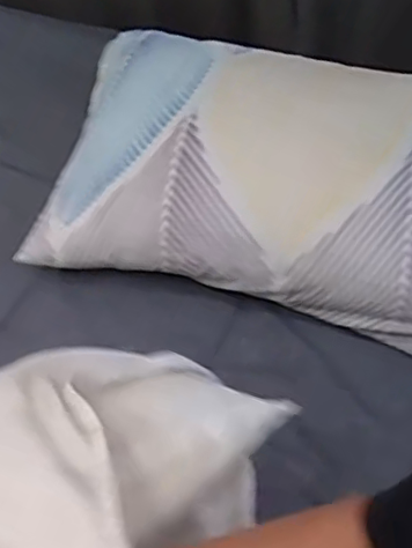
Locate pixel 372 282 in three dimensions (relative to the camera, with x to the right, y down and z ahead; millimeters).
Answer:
(195, 10, 808)

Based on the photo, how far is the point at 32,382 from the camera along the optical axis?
513 millimetres

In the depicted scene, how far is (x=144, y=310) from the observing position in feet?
3.007

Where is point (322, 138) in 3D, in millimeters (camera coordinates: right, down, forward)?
(145, -170, 856)

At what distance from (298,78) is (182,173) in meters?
0.214

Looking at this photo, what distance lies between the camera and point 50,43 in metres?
1.165

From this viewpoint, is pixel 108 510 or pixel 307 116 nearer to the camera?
pixel 108 510

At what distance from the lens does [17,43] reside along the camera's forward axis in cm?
116.8

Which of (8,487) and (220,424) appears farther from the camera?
(220,424)

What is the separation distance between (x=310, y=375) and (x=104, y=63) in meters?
0.564

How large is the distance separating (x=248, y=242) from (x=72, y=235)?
0.791 feet

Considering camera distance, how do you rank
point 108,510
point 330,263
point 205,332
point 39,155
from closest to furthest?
point 108,510 → point 330,263 → point 205,332 → point 39,155

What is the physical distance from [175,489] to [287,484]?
1.098ft

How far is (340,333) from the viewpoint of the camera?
0.876 metres

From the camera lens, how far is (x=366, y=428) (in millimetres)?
831

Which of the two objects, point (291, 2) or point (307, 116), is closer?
point (307, 116)

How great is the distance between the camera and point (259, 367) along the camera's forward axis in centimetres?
87.8

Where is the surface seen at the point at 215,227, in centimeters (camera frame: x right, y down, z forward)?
(1.3, -5.8, 85.7)

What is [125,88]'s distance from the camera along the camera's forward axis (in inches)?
38.39

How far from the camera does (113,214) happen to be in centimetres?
86.3

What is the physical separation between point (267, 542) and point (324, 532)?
0.119 ft

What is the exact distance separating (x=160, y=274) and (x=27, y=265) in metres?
0.184

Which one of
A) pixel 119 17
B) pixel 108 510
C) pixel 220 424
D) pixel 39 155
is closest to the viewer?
pixel 108 510
